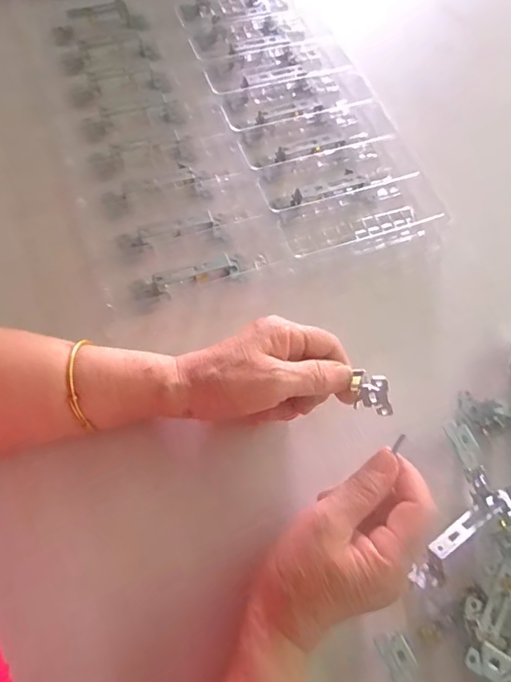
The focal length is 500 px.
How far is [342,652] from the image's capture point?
363 mm

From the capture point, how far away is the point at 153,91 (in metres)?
0.552

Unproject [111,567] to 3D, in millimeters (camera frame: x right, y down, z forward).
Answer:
(-106, 166, 371)

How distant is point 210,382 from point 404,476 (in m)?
0.141

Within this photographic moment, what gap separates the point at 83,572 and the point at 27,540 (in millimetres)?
49

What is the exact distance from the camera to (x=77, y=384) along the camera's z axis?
0.347 m

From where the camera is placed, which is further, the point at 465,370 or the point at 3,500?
the point at 465,370

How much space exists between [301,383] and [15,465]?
22.4cm

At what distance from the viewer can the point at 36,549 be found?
373 millimetres

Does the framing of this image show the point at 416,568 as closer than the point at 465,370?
Yes

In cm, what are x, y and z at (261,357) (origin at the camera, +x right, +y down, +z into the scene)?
(0.4, 1.1, 34.2)

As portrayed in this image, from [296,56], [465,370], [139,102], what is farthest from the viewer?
[296,56]

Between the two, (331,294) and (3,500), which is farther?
(331,294)

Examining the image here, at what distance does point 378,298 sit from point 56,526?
0.332 meters

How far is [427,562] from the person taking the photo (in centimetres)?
38.2

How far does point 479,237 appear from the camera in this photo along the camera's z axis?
534mm

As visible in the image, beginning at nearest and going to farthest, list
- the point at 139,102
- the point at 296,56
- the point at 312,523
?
the point at 312,523 < the point at 139,102 < the point at 296,56

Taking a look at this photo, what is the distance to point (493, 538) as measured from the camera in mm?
386

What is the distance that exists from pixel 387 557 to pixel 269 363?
0.451 feet

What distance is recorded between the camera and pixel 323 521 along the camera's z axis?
316 mm

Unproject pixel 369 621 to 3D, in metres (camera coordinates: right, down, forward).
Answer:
(0.081, 0.200, 0.372)

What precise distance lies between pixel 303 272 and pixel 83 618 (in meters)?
0.328

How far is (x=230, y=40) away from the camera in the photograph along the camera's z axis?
57.7cm
